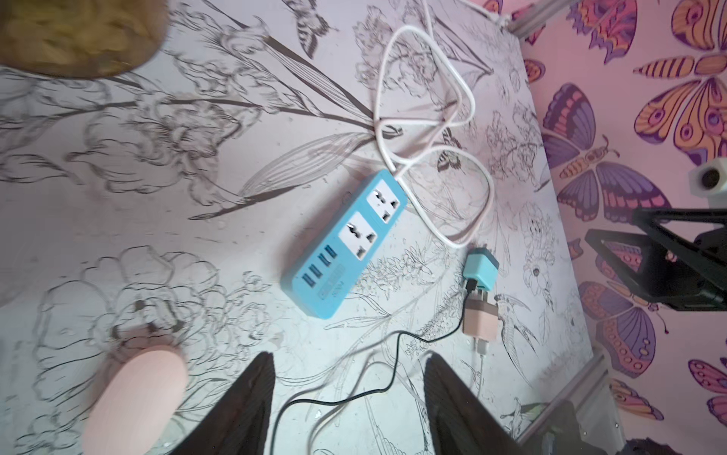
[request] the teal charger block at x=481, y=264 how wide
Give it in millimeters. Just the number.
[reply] 48
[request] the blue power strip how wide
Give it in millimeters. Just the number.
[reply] 52
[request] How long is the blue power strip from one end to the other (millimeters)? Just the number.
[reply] 159
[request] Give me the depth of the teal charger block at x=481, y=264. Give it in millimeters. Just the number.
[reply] 354
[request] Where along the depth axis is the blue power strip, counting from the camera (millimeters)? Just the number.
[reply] 221
